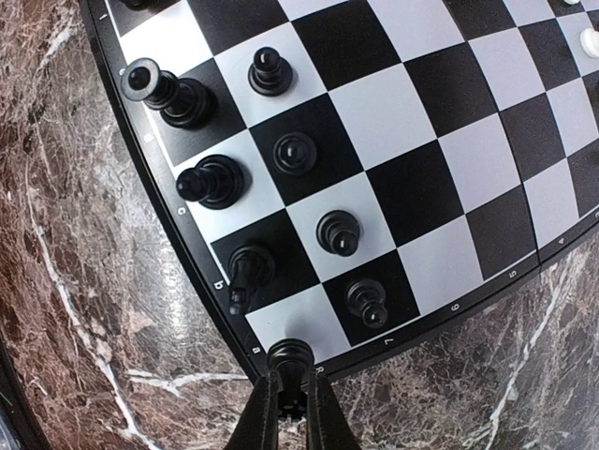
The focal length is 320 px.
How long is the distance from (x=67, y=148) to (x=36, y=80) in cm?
4.9

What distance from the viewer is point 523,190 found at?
0.11m

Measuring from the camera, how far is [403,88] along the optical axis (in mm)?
106

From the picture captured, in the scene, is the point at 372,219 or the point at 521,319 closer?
the point at 372,219

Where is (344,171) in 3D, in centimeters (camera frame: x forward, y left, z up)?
(11.2, -1.9, 1.9)

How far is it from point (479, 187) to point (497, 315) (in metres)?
0.07

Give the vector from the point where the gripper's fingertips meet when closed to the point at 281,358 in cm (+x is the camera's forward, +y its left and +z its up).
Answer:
(1.0, 0.4, 0.6)

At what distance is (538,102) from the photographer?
4.10 inches

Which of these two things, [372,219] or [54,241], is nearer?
[372,219]

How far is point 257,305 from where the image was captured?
0.12 meters

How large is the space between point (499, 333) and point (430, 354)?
0.138 ft

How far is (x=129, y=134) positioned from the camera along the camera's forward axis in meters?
0.11

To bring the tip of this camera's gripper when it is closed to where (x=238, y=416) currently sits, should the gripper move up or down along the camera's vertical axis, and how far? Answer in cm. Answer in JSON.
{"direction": "down", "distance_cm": 5.1}

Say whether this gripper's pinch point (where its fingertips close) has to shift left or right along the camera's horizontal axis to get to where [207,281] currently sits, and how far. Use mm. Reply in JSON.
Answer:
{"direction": "left", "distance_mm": 33}

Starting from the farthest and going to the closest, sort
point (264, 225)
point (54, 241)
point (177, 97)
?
point (54, 241) > point (264, 225) > point (177, 97)

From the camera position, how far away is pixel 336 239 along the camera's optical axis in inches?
4.13

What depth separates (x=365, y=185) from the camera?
0.11 meters

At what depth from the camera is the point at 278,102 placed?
109 millimetres

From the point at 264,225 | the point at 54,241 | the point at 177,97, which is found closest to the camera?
the point at 177,97

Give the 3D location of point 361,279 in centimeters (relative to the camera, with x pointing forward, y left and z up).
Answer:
(11.6, -2.6, -2.0)

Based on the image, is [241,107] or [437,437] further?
[437,437]

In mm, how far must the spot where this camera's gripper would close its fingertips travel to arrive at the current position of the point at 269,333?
32

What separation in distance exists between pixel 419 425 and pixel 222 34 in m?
0.22

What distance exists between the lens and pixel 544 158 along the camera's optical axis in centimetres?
10.8

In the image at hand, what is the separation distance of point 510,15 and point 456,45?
0.04 m

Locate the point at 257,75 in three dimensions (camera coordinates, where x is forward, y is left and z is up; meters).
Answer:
(0.099, 0.011, 0.050)

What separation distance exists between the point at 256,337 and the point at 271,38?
0.378ft
